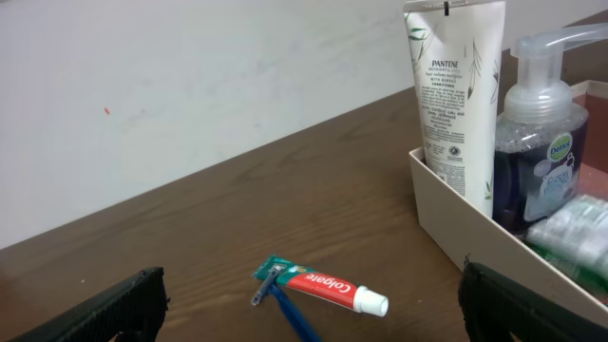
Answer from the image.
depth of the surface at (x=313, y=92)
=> around 61.0 centimetres
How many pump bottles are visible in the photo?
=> One pump bottle.
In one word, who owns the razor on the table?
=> Unknown
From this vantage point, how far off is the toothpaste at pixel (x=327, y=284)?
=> around 27.6 centimetres
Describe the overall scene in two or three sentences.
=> A small red, white and green Colgate toothpaste tube and a blue-handled razor lie on a dark brown wooden surface. To the right, a pale-sided box holds a white Pantene tube, a Dettol pump bottle with dark liquid and a crinkled plastic package. A plain white wall is behind, and two dark gripper fingers show at the bottom edge.
